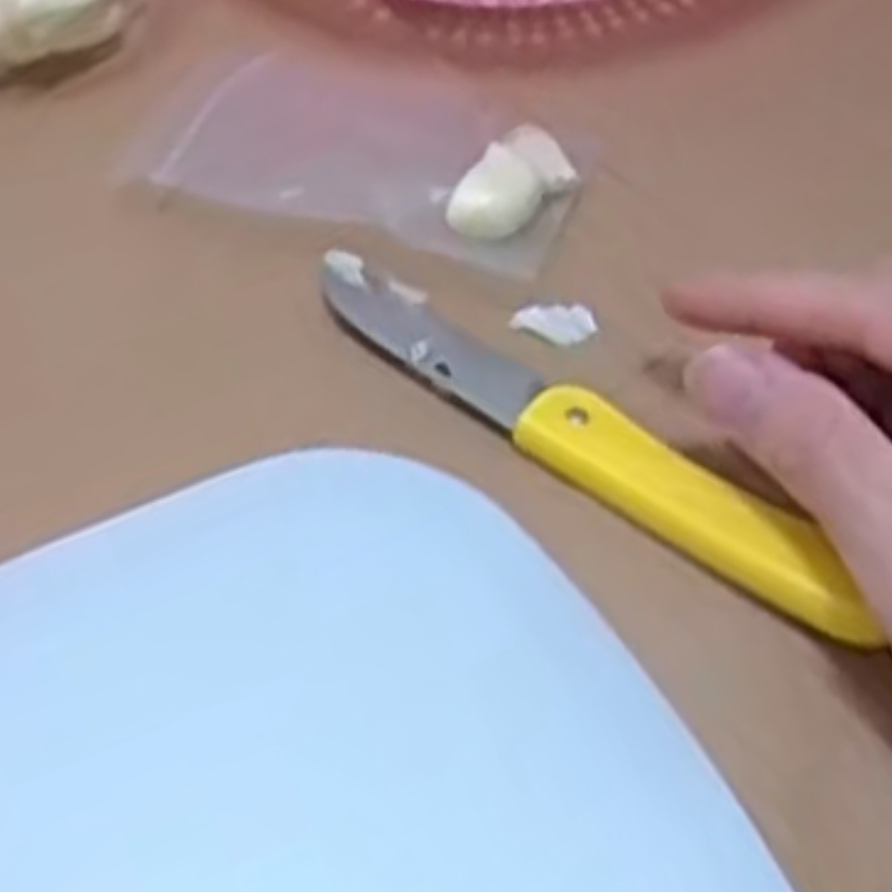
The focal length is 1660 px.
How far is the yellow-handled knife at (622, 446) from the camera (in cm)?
40.4
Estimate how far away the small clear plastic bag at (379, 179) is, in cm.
46.8
